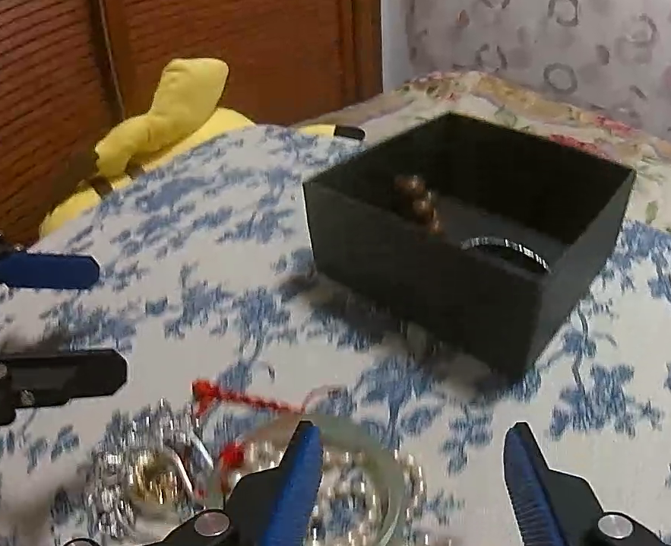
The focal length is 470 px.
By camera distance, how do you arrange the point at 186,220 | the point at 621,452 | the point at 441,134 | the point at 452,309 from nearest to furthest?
the point at 621,452
the point at 452,309
the point at 441,134
the point at 186,220

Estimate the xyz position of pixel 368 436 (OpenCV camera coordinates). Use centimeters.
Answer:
(1.1, 6.1, 16.8)

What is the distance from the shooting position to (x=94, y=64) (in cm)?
76.1

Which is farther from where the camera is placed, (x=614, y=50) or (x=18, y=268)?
(x=614, y=50)

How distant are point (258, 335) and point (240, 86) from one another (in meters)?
0.96

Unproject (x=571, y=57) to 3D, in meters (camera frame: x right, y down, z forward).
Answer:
(0.958, -0.954, 1.665)

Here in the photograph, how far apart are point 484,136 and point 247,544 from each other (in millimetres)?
263

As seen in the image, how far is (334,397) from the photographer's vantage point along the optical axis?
192mm

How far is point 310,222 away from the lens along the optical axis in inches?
9.36

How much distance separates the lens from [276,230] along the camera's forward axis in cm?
30.1

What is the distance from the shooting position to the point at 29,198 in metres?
0.74

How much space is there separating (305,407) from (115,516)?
3.72 inches

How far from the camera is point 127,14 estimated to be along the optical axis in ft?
2.41

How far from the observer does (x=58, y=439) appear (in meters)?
0.19

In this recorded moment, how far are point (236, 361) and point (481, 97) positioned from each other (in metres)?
1.23

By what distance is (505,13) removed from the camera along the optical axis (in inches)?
68.66

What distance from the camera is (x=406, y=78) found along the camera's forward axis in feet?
7.41

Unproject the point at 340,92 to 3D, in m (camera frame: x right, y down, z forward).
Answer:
(0.001, -0.536, 1.322)

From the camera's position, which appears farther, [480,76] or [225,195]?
[480,76]

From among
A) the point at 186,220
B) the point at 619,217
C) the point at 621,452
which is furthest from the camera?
the point at 186,220

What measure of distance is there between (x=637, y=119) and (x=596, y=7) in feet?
1.69

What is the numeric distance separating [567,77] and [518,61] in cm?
23.2

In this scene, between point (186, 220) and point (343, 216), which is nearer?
point (343, 216)
